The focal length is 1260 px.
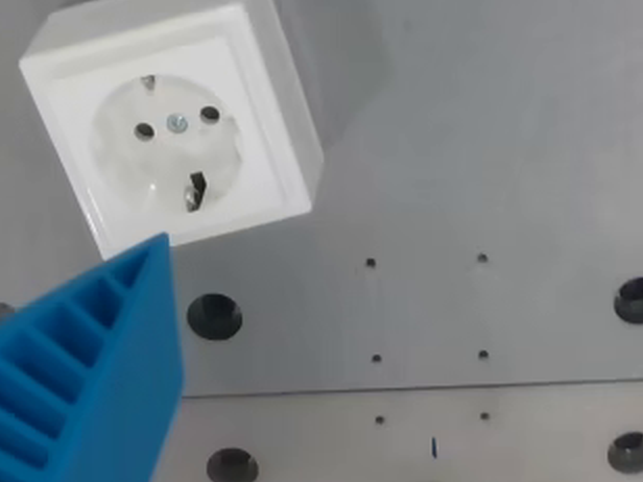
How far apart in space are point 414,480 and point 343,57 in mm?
156

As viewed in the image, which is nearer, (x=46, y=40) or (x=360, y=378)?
(x=46, y=40)

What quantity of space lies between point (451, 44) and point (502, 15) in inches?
0.67

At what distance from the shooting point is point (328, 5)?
1.212 feet

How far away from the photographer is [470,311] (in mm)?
411

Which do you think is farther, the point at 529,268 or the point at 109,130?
the point at 529,268

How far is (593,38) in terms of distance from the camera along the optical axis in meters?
0.369

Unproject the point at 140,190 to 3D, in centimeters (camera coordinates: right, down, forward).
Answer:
(-4.9, -1.4, 35.2)

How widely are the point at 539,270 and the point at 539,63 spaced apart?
7.0cm

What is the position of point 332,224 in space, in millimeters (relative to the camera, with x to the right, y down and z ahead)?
(4, -5, 400)

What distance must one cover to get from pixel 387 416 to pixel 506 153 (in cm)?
10.4

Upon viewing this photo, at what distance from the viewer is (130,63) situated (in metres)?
0.331

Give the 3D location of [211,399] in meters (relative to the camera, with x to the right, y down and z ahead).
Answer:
(-0.037, 0.054, 0.432)

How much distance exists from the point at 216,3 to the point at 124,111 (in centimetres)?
3.9

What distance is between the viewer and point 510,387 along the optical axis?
0.424 meters

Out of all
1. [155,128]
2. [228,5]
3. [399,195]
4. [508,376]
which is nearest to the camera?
[228,5]

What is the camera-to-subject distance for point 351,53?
37.5 cm

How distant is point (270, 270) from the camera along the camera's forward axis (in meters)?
0.409

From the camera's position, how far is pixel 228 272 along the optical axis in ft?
1.345

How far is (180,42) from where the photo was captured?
32.8cm

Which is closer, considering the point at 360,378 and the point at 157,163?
the point at 157,163

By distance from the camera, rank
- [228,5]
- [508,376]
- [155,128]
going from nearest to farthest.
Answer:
[228,5]
[155,128]
[508,376]

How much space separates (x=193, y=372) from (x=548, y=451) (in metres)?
0.125
